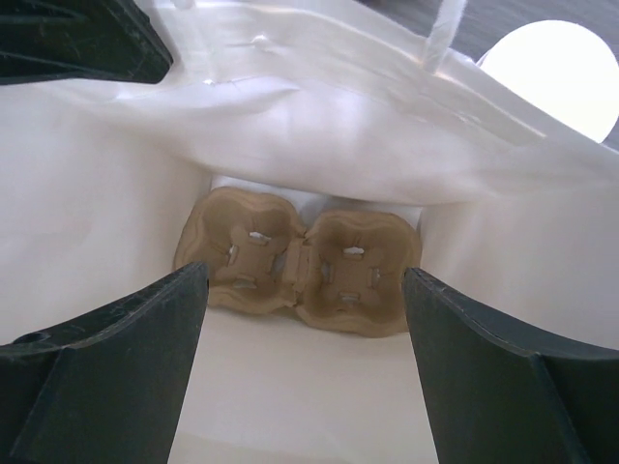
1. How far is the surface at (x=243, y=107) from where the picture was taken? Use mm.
181 mm
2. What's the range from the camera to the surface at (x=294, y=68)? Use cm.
14.3 cm
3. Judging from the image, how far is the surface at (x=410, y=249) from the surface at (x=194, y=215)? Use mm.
188 mm
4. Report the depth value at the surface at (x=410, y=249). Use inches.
12.6 in
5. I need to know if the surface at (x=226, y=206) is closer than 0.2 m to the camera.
no
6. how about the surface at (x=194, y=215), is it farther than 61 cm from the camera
no
